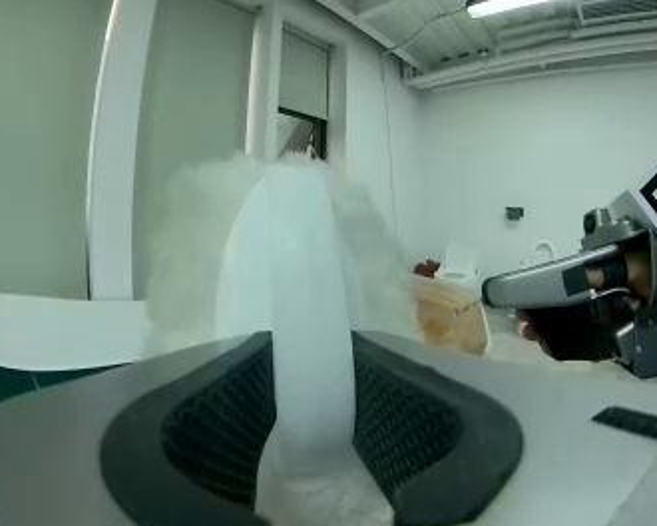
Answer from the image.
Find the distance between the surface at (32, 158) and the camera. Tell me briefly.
96.2 centimetres or so.
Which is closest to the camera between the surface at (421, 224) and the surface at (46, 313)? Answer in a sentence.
That would be the surface at (46, 313).
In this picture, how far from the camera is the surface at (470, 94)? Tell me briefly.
Looks like 290.0 centimetres.
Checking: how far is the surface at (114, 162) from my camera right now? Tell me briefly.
Depth: 118.0 centimetres.
